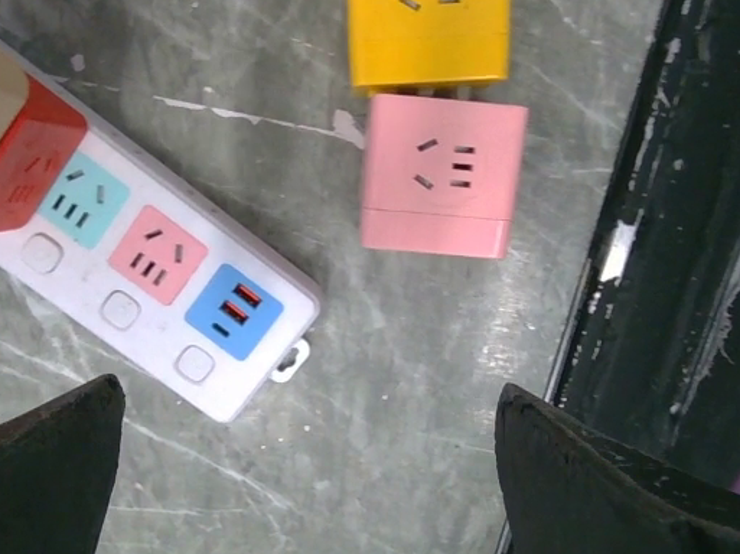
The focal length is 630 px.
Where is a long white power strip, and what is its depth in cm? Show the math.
Location: (130, 251)
Opposite edges: (19, 279), (128, 138)
Apparent span = √((128 − 19)² + (279 − 138)²) = 178 px
True span ≈ 8.1 cm
Depth = focal length × true span / apparent span = 630 × 8.1 / 178 = 28.7 cm
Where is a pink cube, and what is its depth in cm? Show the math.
Location: (445, 143)
Opposite edges: (363, 169), (517, 183)
Apparent span = √((517 − 363)² + (183 − 169)²) = 155 px
True span ≈ 5.9 cm
Depth = focal length × true span / apparent span = 630 × 5.9 / 155 = 24.0 cm
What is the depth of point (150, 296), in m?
0.282
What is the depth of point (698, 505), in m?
0.079
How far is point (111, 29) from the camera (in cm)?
28.2
